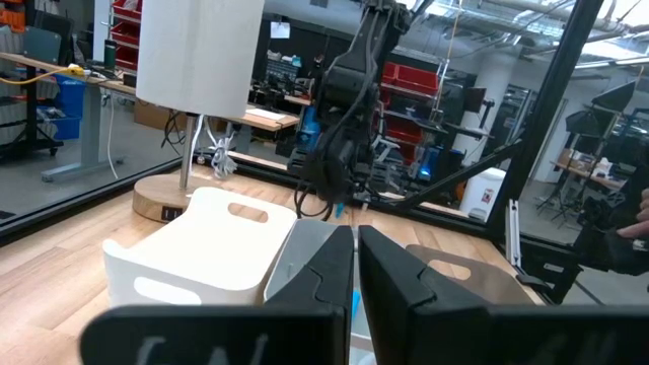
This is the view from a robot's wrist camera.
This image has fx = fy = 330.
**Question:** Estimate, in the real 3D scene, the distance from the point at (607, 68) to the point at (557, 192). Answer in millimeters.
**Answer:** 1902 mm

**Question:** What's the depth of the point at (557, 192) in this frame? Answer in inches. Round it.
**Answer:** 129 in

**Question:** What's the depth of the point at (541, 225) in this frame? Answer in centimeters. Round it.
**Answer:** 319 cm

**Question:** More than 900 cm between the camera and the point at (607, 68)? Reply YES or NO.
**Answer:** NO

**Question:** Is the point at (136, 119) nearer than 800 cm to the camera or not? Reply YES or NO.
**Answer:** YES

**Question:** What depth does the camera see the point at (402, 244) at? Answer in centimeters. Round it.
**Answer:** 62 cm

